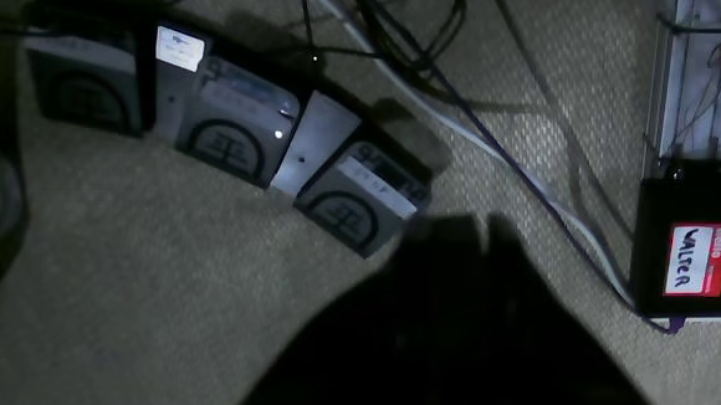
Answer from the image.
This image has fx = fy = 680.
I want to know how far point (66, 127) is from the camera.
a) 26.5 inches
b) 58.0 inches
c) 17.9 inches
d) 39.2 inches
a
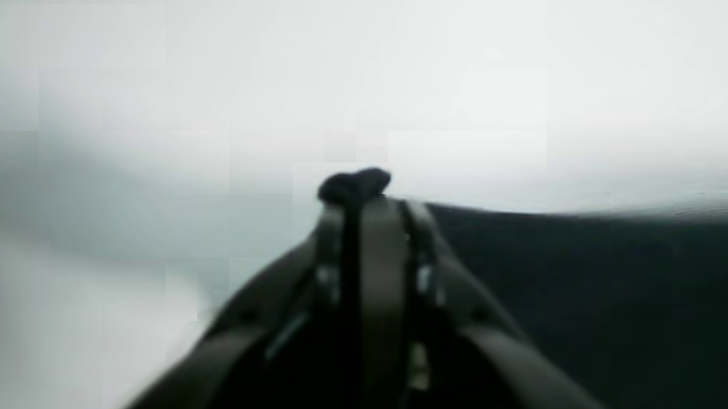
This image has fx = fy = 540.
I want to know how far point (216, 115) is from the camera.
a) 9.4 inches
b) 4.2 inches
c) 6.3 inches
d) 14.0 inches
a
